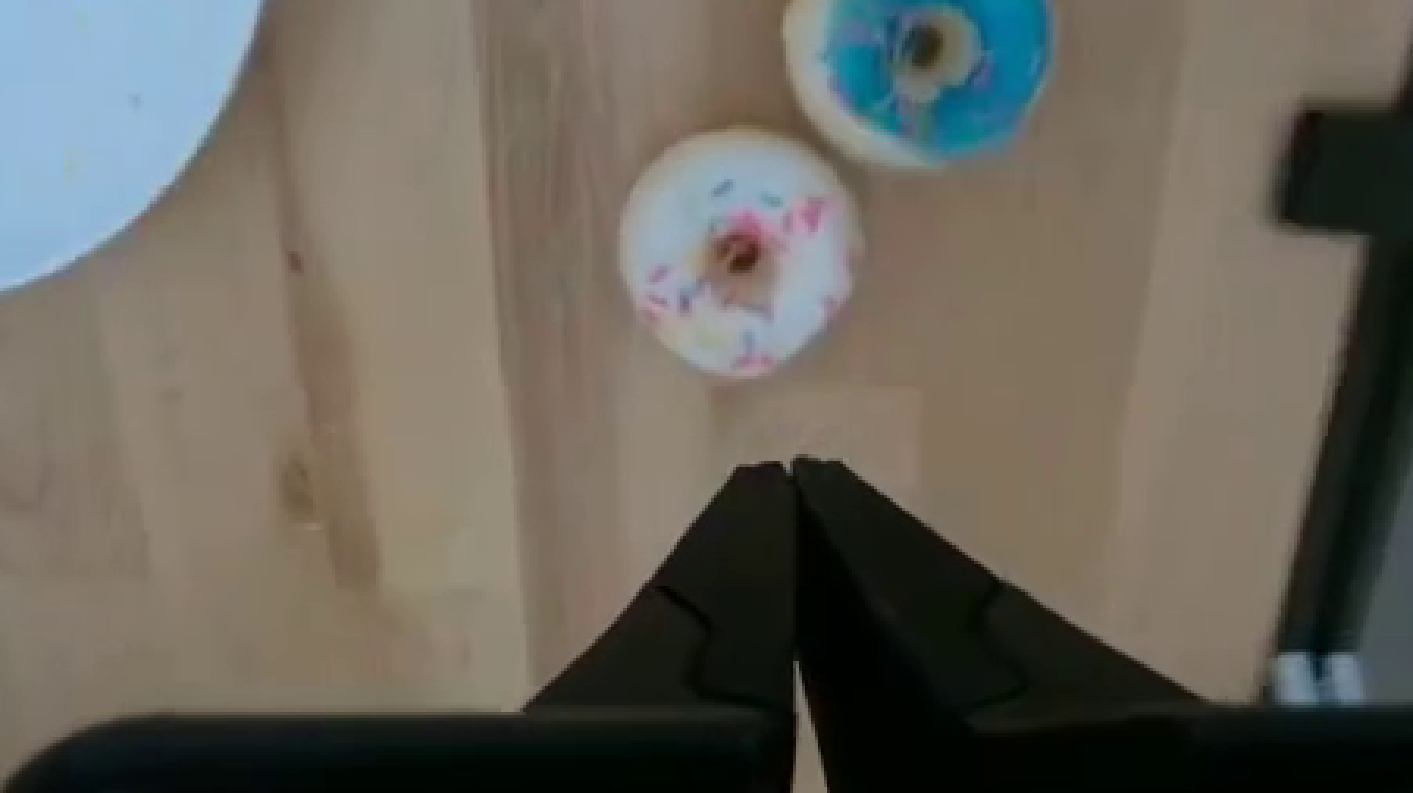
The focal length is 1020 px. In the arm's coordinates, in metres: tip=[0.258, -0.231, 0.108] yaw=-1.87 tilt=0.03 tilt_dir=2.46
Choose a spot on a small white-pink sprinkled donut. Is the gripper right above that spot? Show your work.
Small white-pink sprinkled donut: at (744, 246)
Where the gripper would land: (743, 228)
Offset right in the image ≈ 0.000 m
Offset up in the image ≈ -0.004 m
Image right, in the arm's axes = (cos(yaw), sin(yaw)) = (cos(-1.87), sin(-1.87)) = (-0.295, -0.956)
Image up, in the arm's axes = (-sin(yaw), cos(yaw)) = (0.956, -0.295)
Move = offset right * image right + offset up * image up = 0.000 * (-0.295, -0.956) + (-0.004) * (0.956, -0.295) = (-0.004, 0.001) m
Goal = tip + move = (0.258, -0.231) + (-0.004, 0.001) = (0.254, -0.230) m
Distance to move = sqrt((-0.004)^2 + 0.001^2) = 0.004 m
Lined up (within 0.02 m)? 0.004 < 0.02, so yes
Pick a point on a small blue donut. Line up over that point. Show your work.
Small blue donut: at (922, 10)
Where the gripper would land: (743, 228)
Offset right in the image ≈ 0.032 m
Offset up in the image ≈ 0.041 m
Image right, in the arm's axes = (cos(yaw), sin(yaw)) = (cos(-1.87), sin(-1.87)) = (-0.295, -0.956)
Image up, in the arm's axes = (-sin(yaw), cos(yaw)) = (0.956, -0.295)
Move = offset right * image right + offset up * image up = 0.032 * (-0.295, -0.956) + 0.041 * (0.956, -0.295) = (0.030, -0.043) m
Goal = tip + move = (0.258, -0.231) + (0.030, -0.043) = (0.288, -0.274) m
Distance to move = sqrt(0.030^2 + (-0.043)^2) = 0.052 m
Lined up already (within 0.02 m)? 0.052 >= 0.02, so no
